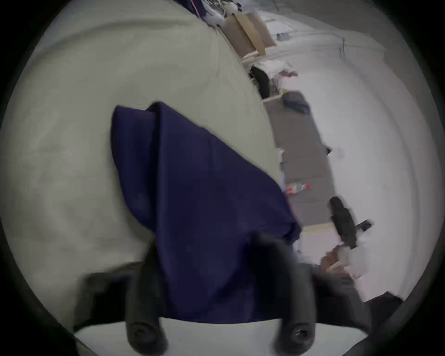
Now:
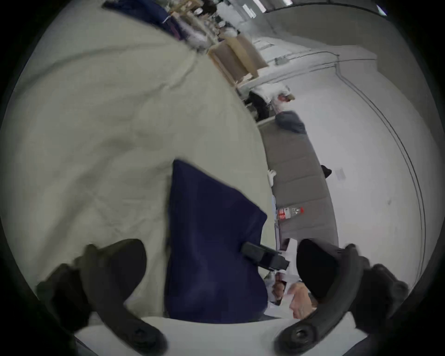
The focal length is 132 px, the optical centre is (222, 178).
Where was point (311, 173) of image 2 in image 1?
[316, 153]
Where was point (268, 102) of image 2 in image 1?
[270, 78]
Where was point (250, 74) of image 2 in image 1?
[257, 52]
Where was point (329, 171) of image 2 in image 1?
[330, 149]
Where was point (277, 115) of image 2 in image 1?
[283, 94]
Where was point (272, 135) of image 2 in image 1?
[277, 113]
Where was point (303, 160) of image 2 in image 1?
[309, 140]
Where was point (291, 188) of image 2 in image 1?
[297, 165]
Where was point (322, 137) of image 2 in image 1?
[323, 116]
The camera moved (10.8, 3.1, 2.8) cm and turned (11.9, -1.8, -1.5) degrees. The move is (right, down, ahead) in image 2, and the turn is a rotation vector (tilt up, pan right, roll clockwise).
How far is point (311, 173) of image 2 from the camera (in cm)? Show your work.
Match in image 1: (316, 153)
Lens distortion: too large to triangulate
Depth by eye ~ 74.0 cm
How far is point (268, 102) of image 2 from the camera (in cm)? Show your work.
Match in image 1: (270, 78)
Lens distortion: too large to triangulate
Depth by eye ~ 178.2 cm
